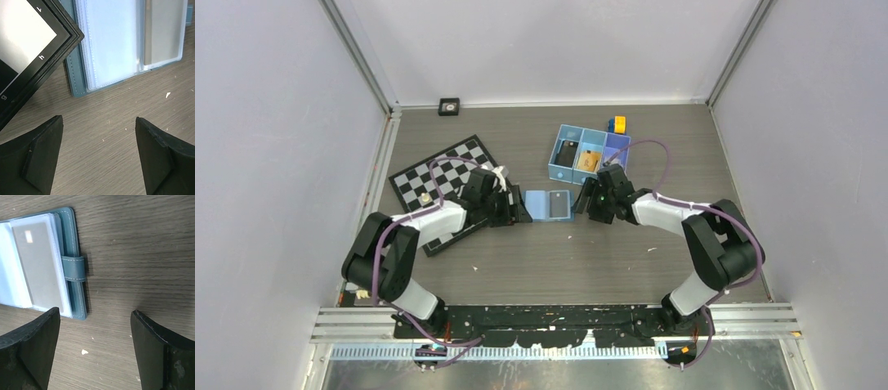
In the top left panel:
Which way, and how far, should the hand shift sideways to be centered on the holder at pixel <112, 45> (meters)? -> Right: 0.013 meters
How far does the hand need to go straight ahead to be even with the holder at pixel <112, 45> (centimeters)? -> Approx. 5.5 centimeters
